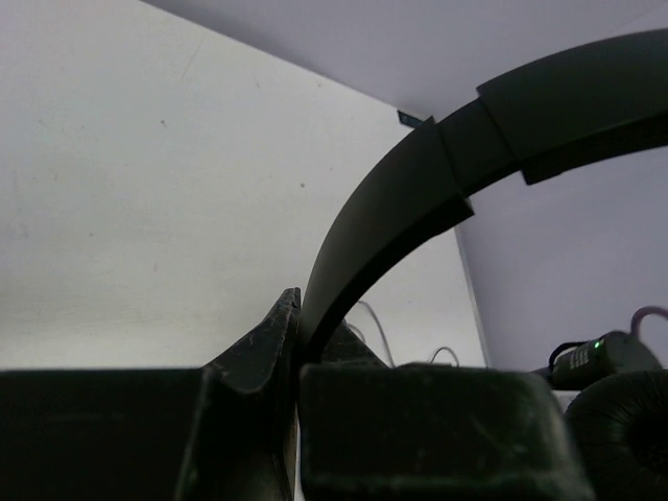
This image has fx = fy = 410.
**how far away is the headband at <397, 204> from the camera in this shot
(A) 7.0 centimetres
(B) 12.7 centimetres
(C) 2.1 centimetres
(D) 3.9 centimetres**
(A)

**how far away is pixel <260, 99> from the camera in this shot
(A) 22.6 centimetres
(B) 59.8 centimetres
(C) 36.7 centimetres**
(B)

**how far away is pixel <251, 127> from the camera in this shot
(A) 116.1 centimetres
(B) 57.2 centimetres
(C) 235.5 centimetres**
(B)

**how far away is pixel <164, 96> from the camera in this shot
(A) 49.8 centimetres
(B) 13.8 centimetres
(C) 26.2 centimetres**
(A)

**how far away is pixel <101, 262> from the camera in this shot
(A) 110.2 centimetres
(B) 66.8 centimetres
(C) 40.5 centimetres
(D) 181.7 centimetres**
(C)

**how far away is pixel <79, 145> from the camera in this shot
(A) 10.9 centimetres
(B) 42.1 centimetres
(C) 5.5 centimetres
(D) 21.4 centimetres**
(B)

